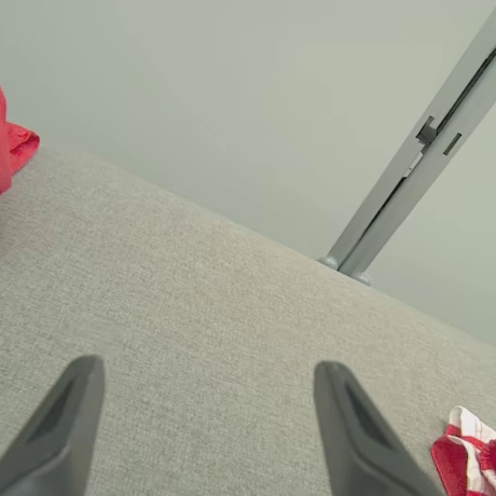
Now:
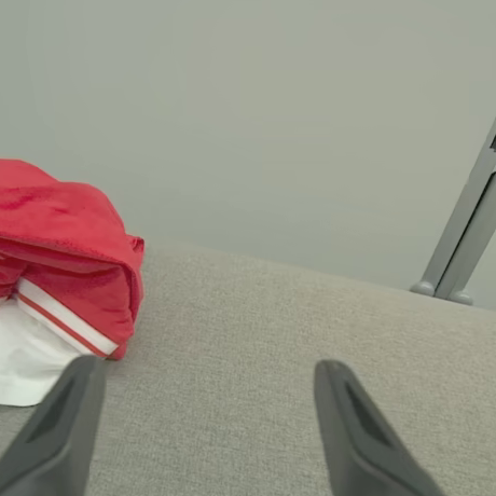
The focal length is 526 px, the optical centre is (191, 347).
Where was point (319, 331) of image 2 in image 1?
[202, 269]
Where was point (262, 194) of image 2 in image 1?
[190, 132]
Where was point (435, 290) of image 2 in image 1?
[338, 266]
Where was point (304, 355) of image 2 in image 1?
[178, 288]
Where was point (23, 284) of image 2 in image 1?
out of view
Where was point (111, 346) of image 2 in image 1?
out of view
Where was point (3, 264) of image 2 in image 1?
out of view
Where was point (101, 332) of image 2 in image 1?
out of view
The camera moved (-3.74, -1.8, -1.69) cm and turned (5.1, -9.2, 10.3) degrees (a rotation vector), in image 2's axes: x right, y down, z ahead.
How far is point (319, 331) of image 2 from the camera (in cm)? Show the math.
Match in image 1: (202, 269)
Lens distortion: small
Corrected for the turn = (202, 269) rotated by (-5.1, 9.2, -10.3) degrees = (276, 307)
Disparity in x = 276 - 319 = -43 px
Pixels from centre = 276 - 191 = 85 px
Depth = (focal length · move right - pixels from centre · move ahead) / disparity = (526 · (-3.74) - 85 · (-1.69)) / (-43) = (-1967.24 - (-143.65)) / (-43) = -1823.59 / (-43) = 42.4 cm
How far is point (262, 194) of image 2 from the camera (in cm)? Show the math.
Match in image 1: (190, 132)
Lens distortion: small
Corrected for the turn = (190, 132) rotated by (-5.1, 9.2, -10.3) degrees = (240, 179)
Disparity in x = 240 - 262 = -22 px
Pixels from centre = 240 - 191 = 49 px
Depth = (focal length · move right - pixels from centre · move ahead) / disparity = (526 · (-3.74) - 49 · (-1.69)) / (-22) = (-1967.24 - (-82.81)) / (-22) = -1884.43 / (-22) = 85.7 cm
